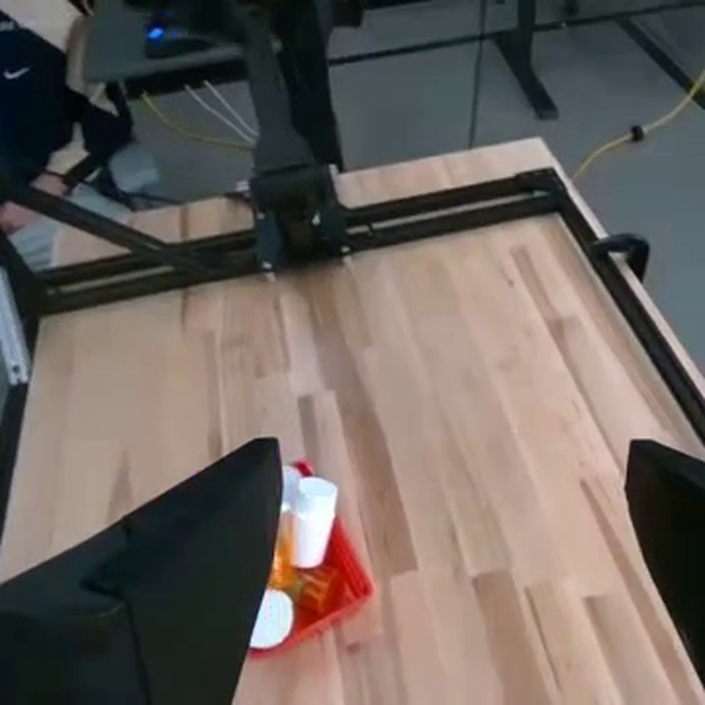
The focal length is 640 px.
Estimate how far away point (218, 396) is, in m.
0.742
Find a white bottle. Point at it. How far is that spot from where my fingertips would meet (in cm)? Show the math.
Where the fingertips would meet: pixel (462, 462), depth ~ 10.9 cm
White bottle: pixel (316, 502), depth ~ 54.1 cm
Forward = object depth - fingertip depth = 54.1 - 10.9 = 43.2 cm
Right of the fingertips ~ -8.2 cm
Down from the fingertips ~ 10.8 cm
Distance = sqrt(forward**2 + right**2 + down**2) = sqrt(43.2**2 + (-8.2)**2 + 10.8**2) = 45.3 cm
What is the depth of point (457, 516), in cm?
63.0
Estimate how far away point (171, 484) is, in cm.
67.2
